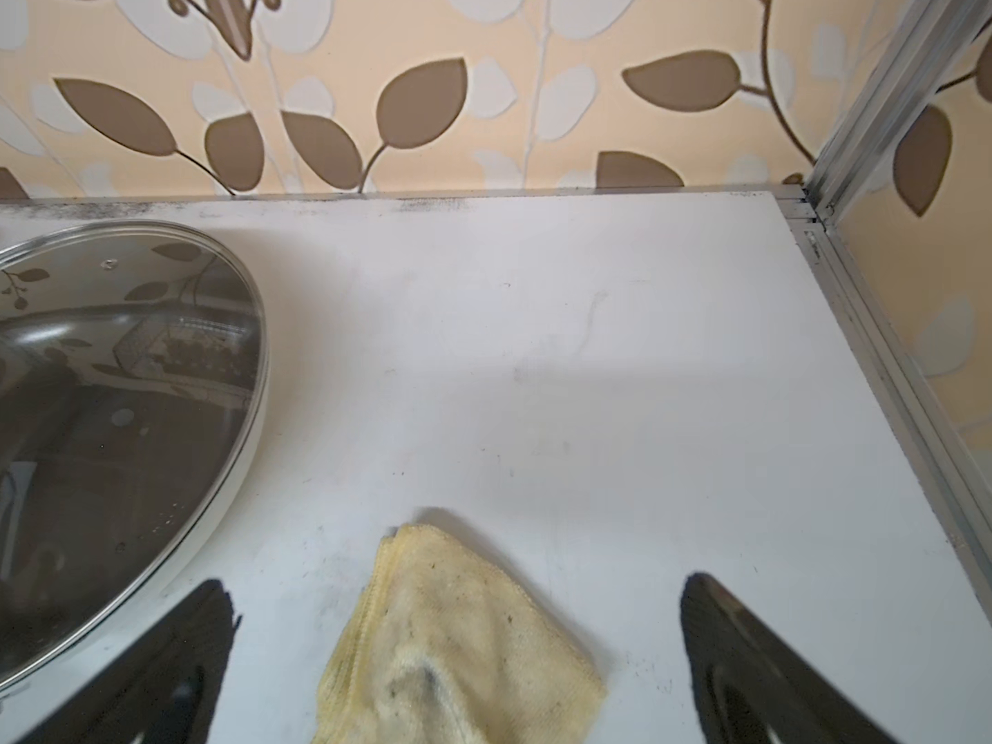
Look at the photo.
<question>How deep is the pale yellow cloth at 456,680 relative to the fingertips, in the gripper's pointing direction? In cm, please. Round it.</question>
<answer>approximately 9 centimetres</answer>
